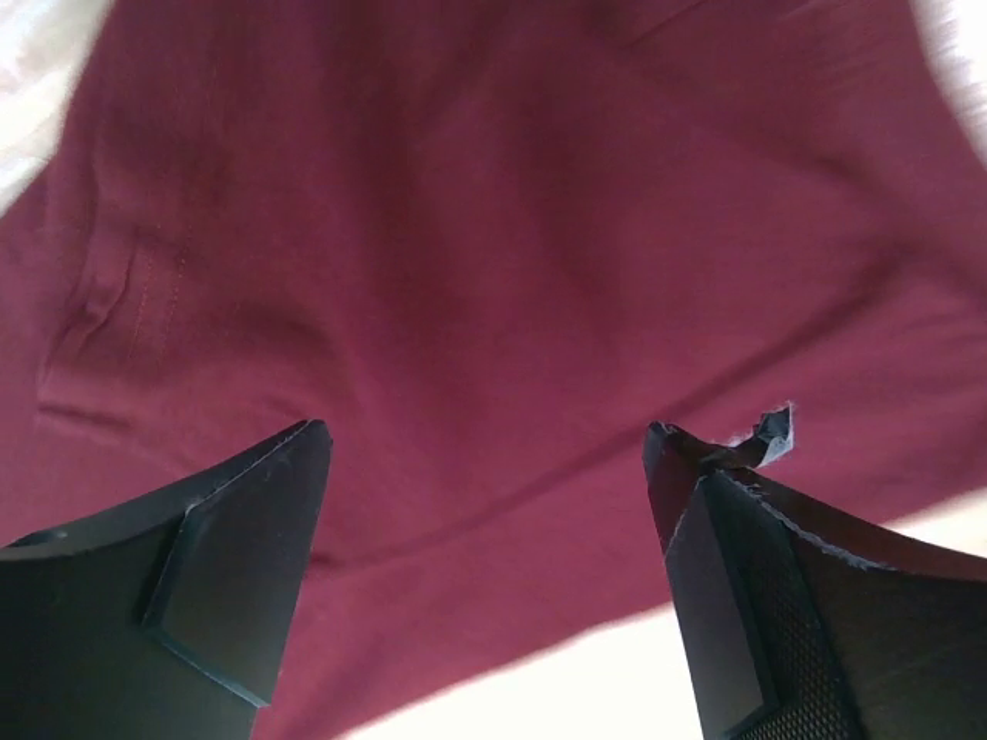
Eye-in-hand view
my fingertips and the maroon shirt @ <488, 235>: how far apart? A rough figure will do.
Something like 5 cm.

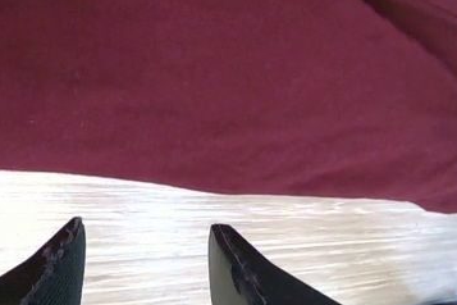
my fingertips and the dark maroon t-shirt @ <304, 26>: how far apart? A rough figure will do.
Something like 10 cm.

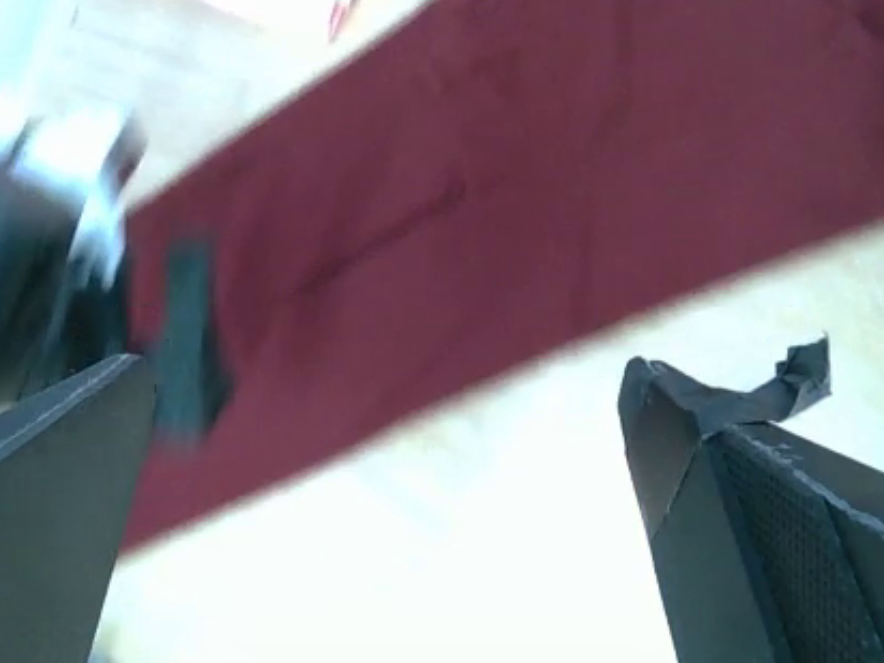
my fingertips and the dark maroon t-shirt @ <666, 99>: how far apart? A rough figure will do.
Something like 36 cm.

